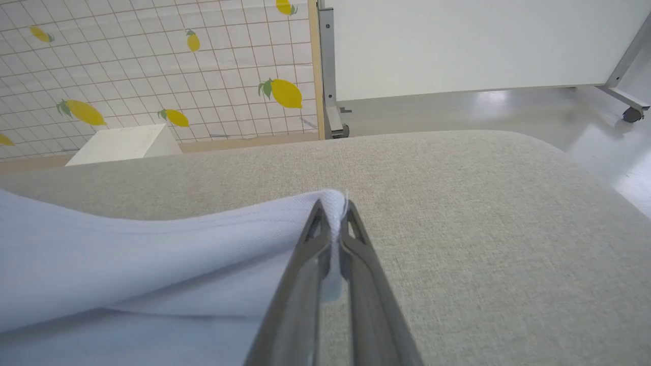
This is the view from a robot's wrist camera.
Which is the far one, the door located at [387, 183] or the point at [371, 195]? No door in this image.
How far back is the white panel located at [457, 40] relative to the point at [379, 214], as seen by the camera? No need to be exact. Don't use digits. Six hundred twenty-six millimetres.
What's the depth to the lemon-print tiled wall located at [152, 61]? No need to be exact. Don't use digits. Six hundred twenty-nine millimetres.
